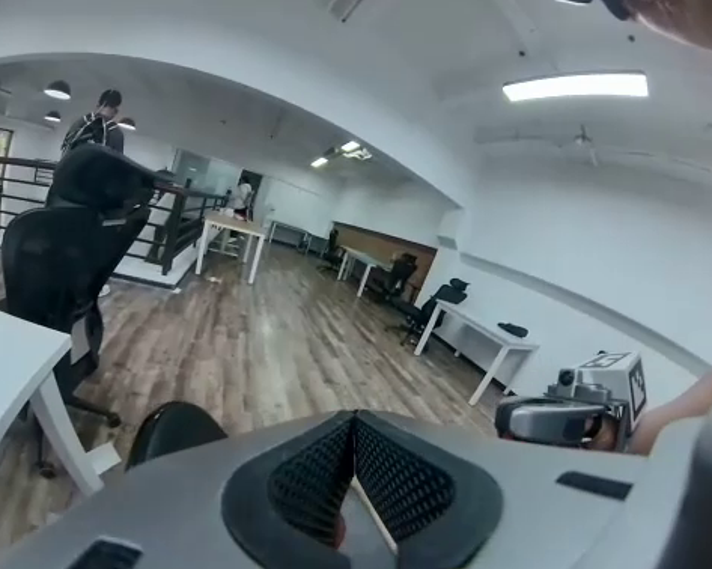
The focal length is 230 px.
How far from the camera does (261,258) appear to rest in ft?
15.05

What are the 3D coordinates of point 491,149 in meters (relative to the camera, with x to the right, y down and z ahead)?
(2.024, -2.057, 2.891)

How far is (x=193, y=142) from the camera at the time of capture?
15.269ft

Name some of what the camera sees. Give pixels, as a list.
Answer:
- black office chair (57,249)

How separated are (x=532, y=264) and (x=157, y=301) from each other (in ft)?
13.21

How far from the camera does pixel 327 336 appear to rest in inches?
91.20

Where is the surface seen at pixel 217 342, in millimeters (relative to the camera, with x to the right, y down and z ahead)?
(-1042, 424, 1512)

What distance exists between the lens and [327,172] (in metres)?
5.62

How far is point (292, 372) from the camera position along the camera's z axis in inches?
60.89

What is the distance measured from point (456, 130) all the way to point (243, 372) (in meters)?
3.76

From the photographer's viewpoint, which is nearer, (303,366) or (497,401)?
(303,366)

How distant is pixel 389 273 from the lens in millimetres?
4393

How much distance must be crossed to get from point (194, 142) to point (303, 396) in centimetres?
673.7

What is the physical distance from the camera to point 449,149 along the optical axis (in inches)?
109.22

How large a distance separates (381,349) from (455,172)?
8.621 feet

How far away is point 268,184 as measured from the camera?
5402 mm

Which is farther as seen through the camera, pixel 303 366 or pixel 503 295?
pixel 503 295

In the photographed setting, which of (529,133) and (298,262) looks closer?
(529,133)
